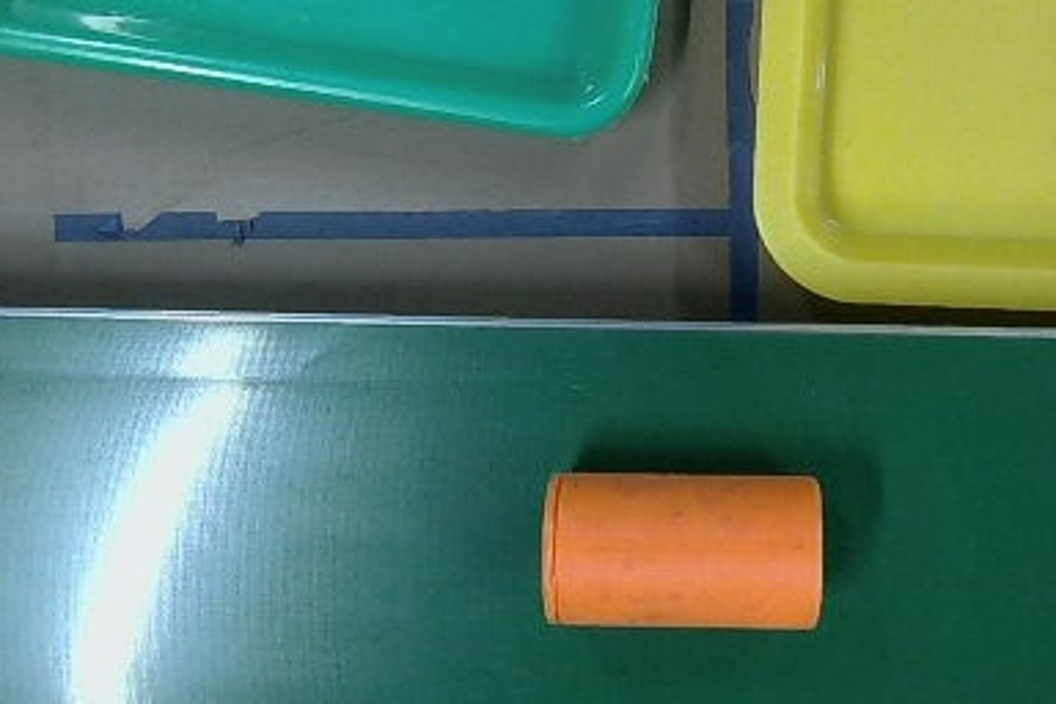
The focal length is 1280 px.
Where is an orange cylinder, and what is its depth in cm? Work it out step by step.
Position in the image: (644, 551)
Opposite edges: (542, 548), (820, 553)
Span in pixels = √((820 - 542)² + (553 - 548)²) = 278 px
Actual span ≈ 8.0 cm
Distance = focal length · actual span / span in pixels = 1280 · 8.0 / 278 = 36.8 cm
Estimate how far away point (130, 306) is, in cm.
46.6
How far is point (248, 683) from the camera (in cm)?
40.9
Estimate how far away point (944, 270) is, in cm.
43.0
